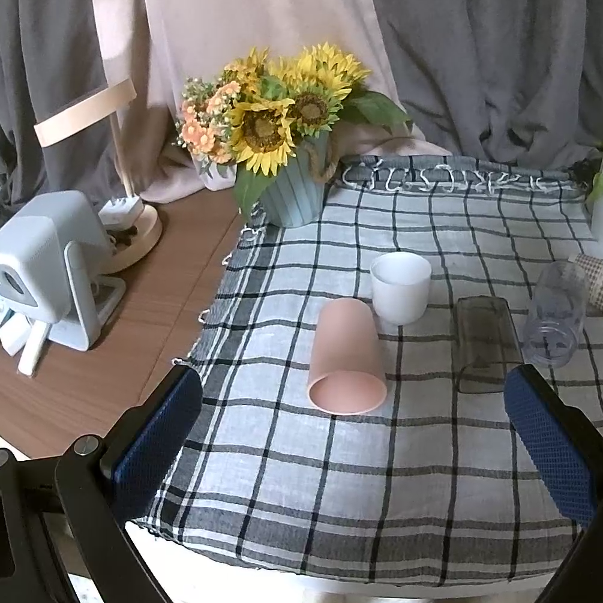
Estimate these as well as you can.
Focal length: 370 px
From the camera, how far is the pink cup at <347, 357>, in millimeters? 317 millimeters.
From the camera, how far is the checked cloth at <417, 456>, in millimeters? 304 millimeters.
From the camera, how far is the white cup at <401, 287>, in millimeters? 380 millimeters.
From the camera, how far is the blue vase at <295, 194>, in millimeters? 535 millimeters.
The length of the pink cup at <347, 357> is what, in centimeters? It's 12.0 centimeters long.
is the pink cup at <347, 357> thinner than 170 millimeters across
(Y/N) Y
